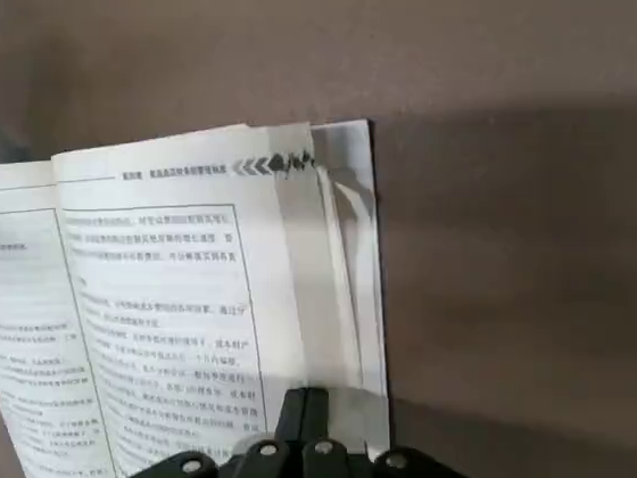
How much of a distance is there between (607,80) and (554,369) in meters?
0.07

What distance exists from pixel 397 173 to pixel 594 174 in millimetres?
50

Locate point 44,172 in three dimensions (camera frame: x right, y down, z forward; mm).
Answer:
(-115, -28, 189)

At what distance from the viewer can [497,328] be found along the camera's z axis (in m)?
0.12

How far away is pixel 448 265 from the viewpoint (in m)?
0.12

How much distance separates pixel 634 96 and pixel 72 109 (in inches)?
9.26

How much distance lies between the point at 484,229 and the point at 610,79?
0.04 metres

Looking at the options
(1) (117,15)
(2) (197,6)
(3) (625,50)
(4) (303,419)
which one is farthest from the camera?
(1) (117,15)

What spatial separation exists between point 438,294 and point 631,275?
48 millimetres

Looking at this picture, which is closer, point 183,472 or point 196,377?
point 183,472

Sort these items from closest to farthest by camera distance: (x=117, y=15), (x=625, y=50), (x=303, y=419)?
(x=625, y=50)
(x=303, y=419)
(x=117, y=15)

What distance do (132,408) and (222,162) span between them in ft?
0.38

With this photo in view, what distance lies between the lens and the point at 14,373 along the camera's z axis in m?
0.21

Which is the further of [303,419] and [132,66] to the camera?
[132,66]

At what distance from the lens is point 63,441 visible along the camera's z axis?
21.3 centimetres

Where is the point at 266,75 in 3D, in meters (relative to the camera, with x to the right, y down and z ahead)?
(-0.017, -0.055, 0.152)

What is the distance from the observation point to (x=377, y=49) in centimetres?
12.5

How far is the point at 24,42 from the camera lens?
9.49 inches

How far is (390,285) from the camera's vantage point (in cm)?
13.6

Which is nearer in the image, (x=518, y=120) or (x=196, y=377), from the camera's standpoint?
(x=518, y=120)

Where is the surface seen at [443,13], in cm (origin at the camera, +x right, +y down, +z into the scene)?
(3.2, -5.7, 11.2)

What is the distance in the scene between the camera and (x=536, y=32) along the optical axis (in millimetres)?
100

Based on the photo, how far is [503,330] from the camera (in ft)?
0.39
